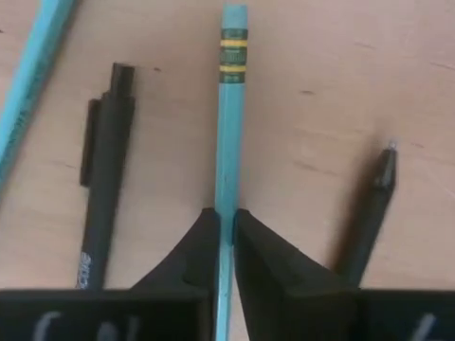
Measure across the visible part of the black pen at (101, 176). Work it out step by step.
Physical size ~ 1.4 cm
Endpoints: (80, 173), (121, 179)
Size in pixels = sqrt((121 - 80)**2 + (179 - 173)**2) = 41 px
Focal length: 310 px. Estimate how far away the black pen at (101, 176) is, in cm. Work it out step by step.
Depth = focal length * physical size / size in pixels = 310 * 1.4 / 41 = 10.6 cm
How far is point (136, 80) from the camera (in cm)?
9.1
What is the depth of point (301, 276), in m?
0.06
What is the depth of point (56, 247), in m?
0.11
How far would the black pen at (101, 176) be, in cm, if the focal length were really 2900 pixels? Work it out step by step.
Depth = focal length * physical size / size in pixels = 2900 * 1.4 / 41 = 99.0 cm
